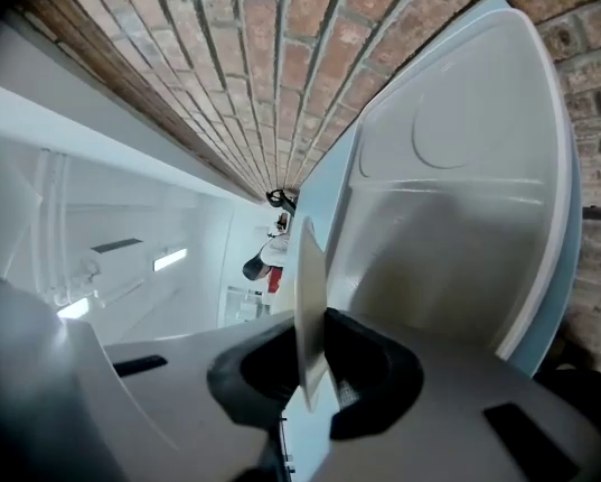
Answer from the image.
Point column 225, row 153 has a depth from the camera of 80 cm.
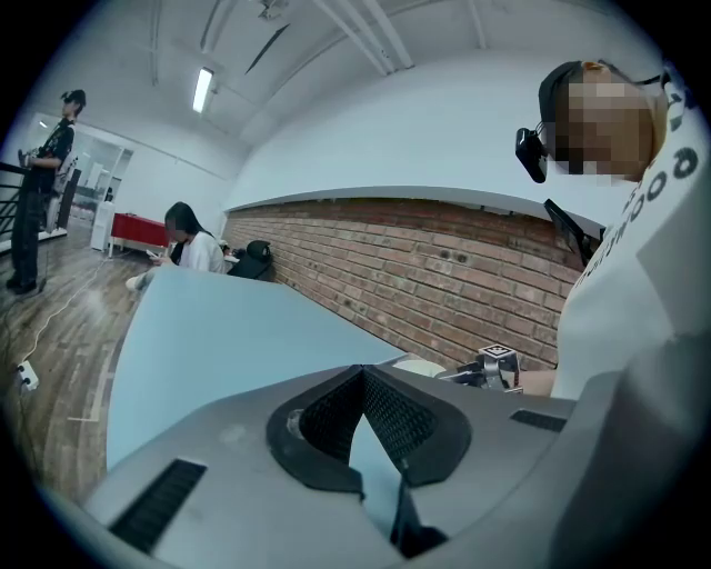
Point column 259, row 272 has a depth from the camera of 120 cm.
